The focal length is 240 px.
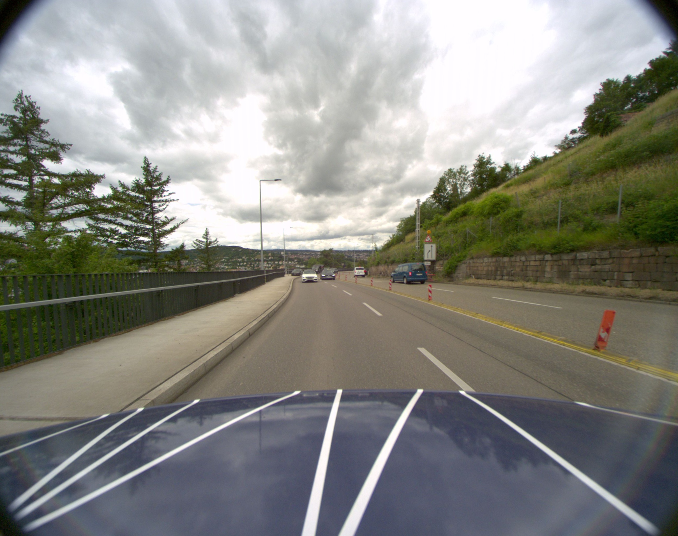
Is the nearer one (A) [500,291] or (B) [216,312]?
(B) [216,312]

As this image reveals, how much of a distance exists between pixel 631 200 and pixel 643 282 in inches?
175

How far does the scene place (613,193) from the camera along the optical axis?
1150 centimetres

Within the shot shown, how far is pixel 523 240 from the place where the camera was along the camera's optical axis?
13911 millimetres

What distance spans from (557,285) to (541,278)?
827 millimetres

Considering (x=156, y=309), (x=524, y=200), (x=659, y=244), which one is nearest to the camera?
(x=156, y=309)

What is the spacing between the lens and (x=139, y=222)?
16964 millimetres

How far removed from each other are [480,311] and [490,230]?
558 inches

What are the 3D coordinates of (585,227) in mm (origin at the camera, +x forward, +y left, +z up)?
(11029, -11347, 2007)

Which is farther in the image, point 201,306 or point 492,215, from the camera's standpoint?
point 492,215

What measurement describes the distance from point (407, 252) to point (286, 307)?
2050 centimetres

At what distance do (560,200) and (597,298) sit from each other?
25.6 ft

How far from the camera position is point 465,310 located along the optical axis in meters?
8.74

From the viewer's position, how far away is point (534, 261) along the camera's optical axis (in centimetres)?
1262

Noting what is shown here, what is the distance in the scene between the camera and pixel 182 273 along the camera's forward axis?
2103cm

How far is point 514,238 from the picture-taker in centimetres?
1509

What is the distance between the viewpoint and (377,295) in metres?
14.2

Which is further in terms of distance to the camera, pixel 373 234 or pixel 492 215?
pixel 373 234

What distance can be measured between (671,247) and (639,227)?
1.58 meters

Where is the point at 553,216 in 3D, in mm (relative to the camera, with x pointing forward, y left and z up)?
(13826, -12356, 3146)

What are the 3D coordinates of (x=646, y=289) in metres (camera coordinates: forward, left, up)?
(8.37, -10.76, -0.64)

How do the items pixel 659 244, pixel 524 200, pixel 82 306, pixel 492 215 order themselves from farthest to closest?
pixel 524 200 > pixel 492 215 > pixel 659 244 > pixel 82 306

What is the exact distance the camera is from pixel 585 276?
10288 mm
